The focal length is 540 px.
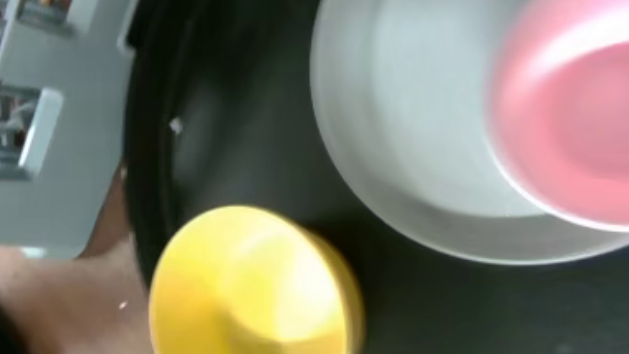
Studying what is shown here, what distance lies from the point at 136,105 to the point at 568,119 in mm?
250

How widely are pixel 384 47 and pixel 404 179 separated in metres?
0.070

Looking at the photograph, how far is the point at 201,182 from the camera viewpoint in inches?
13.42

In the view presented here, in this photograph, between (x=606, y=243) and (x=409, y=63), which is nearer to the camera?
(x=606, y=243)

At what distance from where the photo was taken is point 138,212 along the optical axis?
1.138 feet

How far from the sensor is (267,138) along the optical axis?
319 mm

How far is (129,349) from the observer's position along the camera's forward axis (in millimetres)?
370

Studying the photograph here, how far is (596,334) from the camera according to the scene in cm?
23.6

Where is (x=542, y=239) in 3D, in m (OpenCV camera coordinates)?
(0.098, 0.027, 0.239)

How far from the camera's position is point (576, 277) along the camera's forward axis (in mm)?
240

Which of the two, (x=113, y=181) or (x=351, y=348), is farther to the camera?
(x=113, y=181)

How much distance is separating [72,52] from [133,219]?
4.30 inches

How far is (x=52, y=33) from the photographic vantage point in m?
0.297

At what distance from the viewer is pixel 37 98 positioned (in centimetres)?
32.1

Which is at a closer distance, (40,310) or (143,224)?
(143,224)

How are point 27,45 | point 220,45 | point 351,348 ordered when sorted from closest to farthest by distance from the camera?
1. point 351,348
2. point 27,45
3. point 220,45

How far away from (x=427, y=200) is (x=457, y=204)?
0.046 feet

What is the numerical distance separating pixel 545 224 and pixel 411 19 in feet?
0.391

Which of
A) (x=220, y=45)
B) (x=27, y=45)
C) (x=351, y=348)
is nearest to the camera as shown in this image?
(x=351, y=348)

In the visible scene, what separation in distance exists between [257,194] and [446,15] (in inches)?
5.55

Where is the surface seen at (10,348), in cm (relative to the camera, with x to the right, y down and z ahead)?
(-25.8, 14.5, 42.8)

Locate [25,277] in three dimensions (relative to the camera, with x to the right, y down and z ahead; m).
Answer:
(-0.243, 0.084, 0.430)

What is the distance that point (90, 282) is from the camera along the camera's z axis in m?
0.392
